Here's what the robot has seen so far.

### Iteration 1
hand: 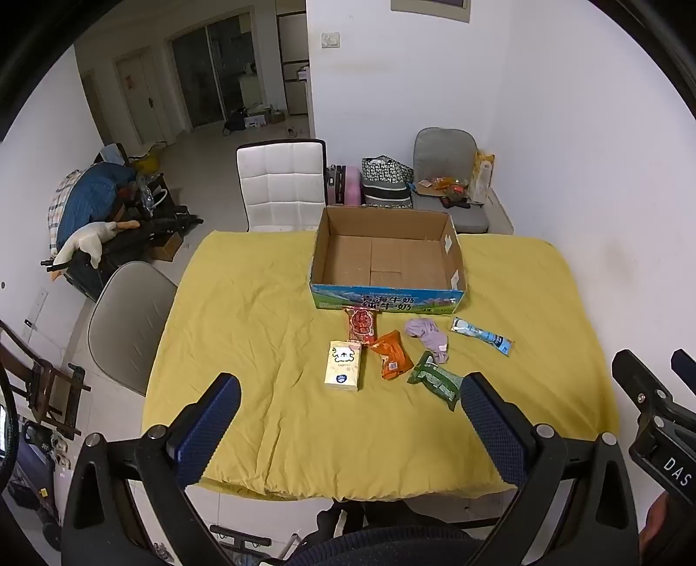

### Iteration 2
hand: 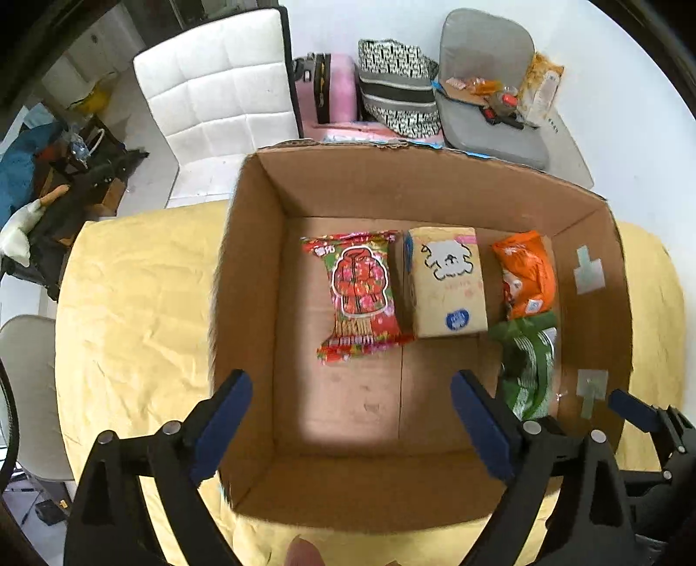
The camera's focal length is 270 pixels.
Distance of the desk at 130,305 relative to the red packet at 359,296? The red packet at 359,296 and the desk at 130,305 are 281 millimeters apart.
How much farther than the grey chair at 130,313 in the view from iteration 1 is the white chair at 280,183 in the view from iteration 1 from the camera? Seen from the camera, the white chair at 280,183 in the view from iteration 1 lies further off than the grey chair at 130,313 in the view from iteration 1 by about 475 millimeters.
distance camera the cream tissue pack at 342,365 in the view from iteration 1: The distance between the camera and the cream tissue pack at 342,365 in the view from iteration 1 comes out to 538 millimeters.
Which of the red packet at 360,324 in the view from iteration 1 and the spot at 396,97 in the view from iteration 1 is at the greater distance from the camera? Between the red packet at 360,324 in the view from iteration 1 and the spot at 396,97 in the view from iteration 1, the object deeper in the scene is the spot at 396,97 in the view from iteration 1.
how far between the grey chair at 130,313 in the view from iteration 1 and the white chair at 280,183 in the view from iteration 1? The actual distance between the grey chair at 130,313 in the view from iteration 1 and the white chair at 280,183 in the view from iteration 1 is close to 824 millimeters.
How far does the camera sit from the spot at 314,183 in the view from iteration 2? The image puts the spot at 314,183 in the view from iteration 2 at a depth of 208 millimeters.
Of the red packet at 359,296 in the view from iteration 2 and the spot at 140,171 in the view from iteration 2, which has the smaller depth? Comparing the red packet at 359,296 in the view from iteration 2 and the spot at 140,171 in the view from iteration 2, the smaller distance from the camera belongs to the red packet at 359,296 in the view from iteration 2.
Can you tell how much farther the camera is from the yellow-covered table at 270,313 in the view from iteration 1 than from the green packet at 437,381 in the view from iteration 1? Relative to the camera, the yellow-covered table at 270,313 in the view from iteration 1 is deeper than the green packet at 437,381 in the view from iteration 1 by 127 millimeters.
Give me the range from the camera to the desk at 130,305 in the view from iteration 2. Measured from the camera, the desk at 130,305 in the view from iteration 2 is 247 millimeters away.
